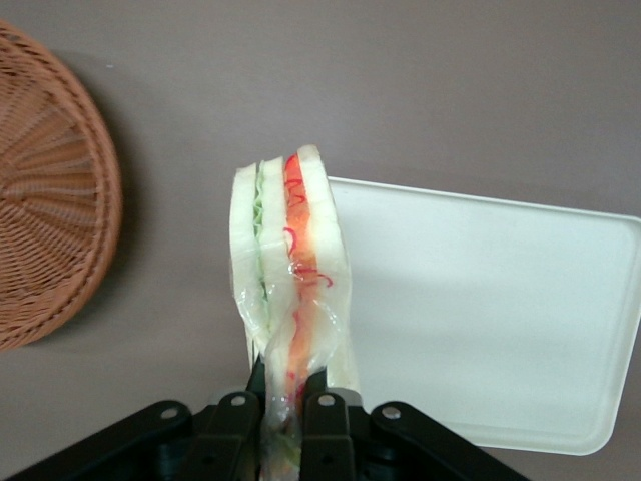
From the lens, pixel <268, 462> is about 122 millimetres away.
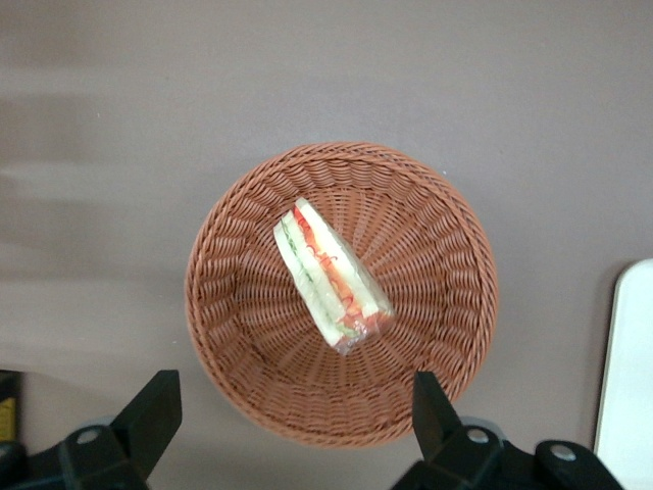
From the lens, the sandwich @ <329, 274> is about 317 millimetres away.
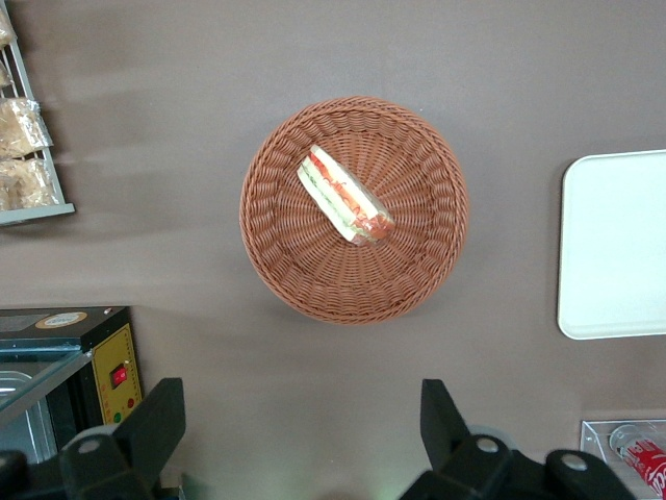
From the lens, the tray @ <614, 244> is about 568 millimetres away.
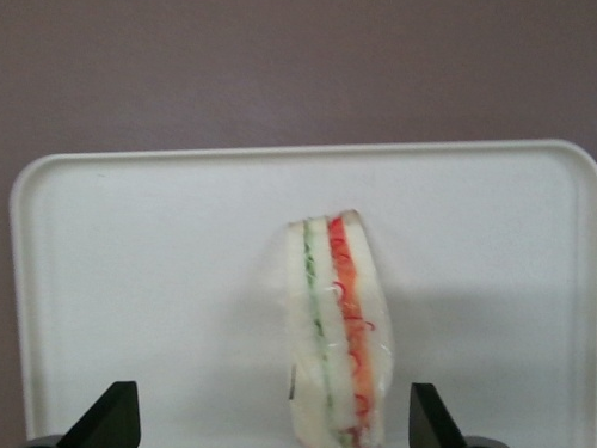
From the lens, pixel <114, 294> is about 309 millimetres away.
